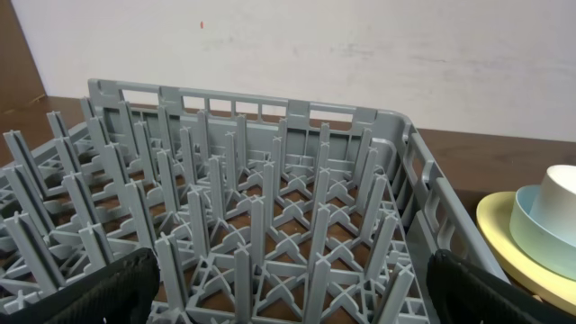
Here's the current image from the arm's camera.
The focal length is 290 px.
Query: Pushing the light blue bowl at (551,251) from its left side in the image, would it travel toward the middle or the edge of the photo?
Result: the edge
Query: Pushed sideways the long way to the frame's border, which border does the light blue bowl at (551,251) hit, left or right?
Result: left
